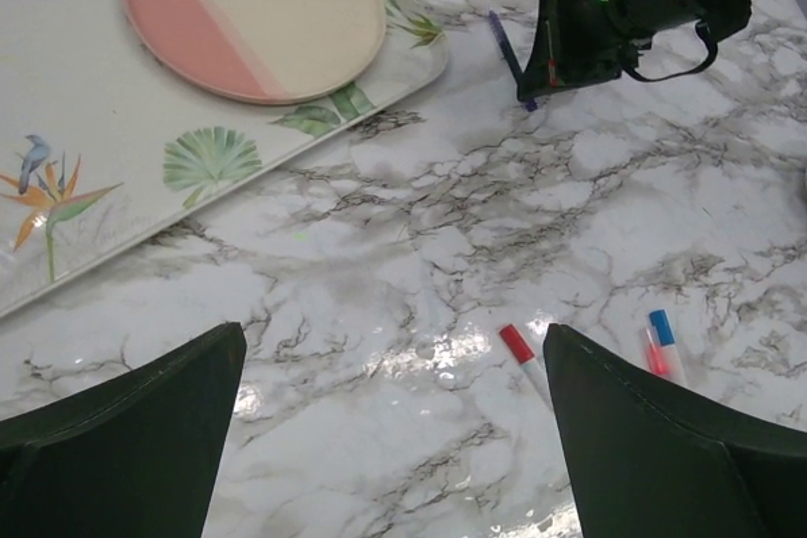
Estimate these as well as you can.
**What's the remaining forward stroke to the light blue cap at x=658, y=316? Answer in a sentence.**
The remaining forward travel before the fingers are even with the light blue cap at x=658, y=316 is 17.4 cm.

**Gripper needs to go left or right to reach the light blue cap at x=658, y=316? Answer in a sentence.**
With the gripper as reference, the light blue cap at x=658, y=316 sits to the right.

